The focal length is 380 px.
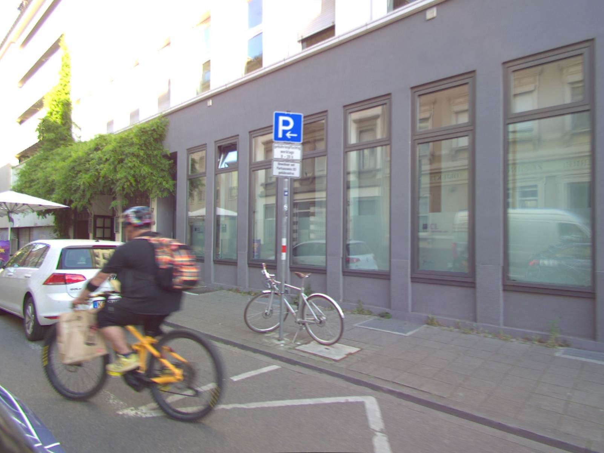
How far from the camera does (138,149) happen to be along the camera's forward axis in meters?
11.7

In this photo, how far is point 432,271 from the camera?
5937 millimetres

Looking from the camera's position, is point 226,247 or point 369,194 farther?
point 369,194

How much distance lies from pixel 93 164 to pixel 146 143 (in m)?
2.15

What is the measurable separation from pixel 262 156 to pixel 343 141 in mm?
2895

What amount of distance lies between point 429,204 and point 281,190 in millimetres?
3222

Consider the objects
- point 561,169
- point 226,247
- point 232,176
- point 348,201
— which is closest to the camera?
point 226,247

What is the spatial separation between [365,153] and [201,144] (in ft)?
16.8

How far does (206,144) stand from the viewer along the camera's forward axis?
34.4ft

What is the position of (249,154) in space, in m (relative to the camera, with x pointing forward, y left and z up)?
(9.15, 1.25, 1.69)

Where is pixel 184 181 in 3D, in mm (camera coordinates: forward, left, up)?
(11168, 3407, 1267)

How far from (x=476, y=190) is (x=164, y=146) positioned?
9.51 meters

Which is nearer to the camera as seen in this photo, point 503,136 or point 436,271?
point 503,136

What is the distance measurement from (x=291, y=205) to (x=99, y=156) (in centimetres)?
790

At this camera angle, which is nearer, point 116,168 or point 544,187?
point 544,187

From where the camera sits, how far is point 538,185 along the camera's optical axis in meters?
5.02

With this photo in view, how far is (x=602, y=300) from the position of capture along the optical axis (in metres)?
4.44

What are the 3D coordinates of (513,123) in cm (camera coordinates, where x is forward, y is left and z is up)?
(525, -304, 143)

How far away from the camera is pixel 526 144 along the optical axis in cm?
513

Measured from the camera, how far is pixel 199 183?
12.8 m

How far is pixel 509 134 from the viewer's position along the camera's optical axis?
5195 millimetres

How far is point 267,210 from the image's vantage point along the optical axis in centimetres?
963

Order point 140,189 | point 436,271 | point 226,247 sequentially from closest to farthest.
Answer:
point 226,247 → point 436,271 → point 140,189
